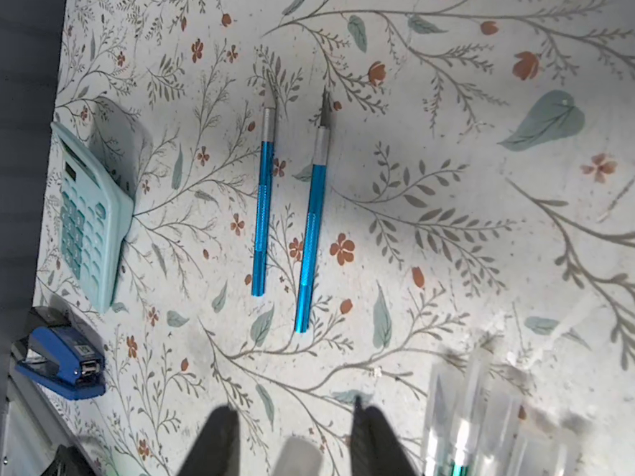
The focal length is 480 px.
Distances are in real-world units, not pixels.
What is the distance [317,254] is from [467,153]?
105 mm

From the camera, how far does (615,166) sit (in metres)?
0.187

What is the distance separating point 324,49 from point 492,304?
6.26 inches

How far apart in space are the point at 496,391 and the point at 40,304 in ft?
1.804

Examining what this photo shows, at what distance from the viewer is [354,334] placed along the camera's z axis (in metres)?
0.275

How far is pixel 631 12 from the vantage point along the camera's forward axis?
7.01 inches

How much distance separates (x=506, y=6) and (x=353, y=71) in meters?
0.086

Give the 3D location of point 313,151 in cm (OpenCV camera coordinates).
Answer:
(-0.3, -5.0, 28.7)

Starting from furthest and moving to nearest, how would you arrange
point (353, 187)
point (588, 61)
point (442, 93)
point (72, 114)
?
point (72, 114) → point (353, 187) → point (442, 93) → point (588, 61)

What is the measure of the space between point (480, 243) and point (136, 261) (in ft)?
1.033

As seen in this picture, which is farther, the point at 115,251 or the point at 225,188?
the point at 115,251

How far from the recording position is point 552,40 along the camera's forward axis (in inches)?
7.75

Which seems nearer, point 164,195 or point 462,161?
point 462,161

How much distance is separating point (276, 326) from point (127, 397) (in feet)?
0.682

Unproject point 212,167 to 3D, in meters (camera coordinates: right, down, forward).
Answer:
(-0.079, -0.051, 0.354)

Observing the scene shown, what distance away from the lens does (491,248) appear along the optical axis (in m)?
0.222

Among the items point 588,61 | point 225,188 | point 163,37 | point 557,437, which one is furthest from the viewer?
point 163,37

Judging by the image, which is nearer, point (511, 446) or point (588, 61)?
point (588, 61)

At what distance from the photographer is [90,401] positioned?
0.497 meters

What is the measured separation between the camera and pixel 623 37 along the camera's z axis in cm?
18.0

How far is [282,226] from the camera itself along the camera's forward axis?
30.8 cm

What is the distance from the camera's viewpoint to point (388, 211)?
0.255 meters

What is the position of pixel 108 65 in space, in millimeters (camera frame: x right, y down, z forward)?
(-211, -163, 460)
